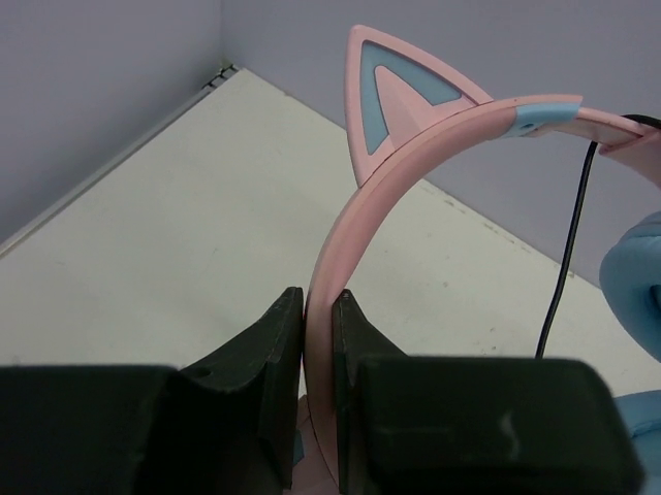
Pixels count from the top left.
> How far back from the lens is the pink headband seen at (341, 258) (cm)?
~12.5 cm
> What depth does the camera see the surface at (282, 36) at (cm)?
~60.7 cm
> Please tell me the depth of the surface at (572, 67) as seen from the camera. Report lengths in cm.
~45.4 cm
